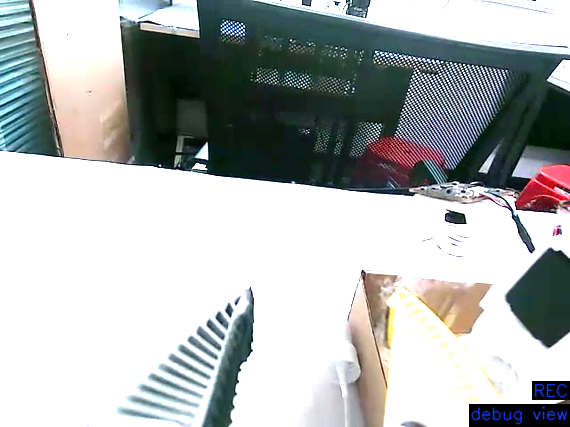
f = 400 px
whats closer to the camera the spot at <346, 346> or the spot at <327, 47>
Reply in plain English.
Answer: The spot at <346, 346> is in front.
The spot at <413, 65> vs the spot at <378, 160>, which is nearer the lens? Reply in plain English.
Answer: The spot at <413, 65> sits closer.
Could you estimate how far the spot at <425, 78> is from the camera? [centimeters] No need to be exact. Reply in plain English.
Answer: It's about 68 centimeters away.
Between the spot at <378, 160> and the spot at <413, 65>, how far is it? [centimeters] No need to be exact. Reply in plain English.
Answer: I get 19 centimeters.
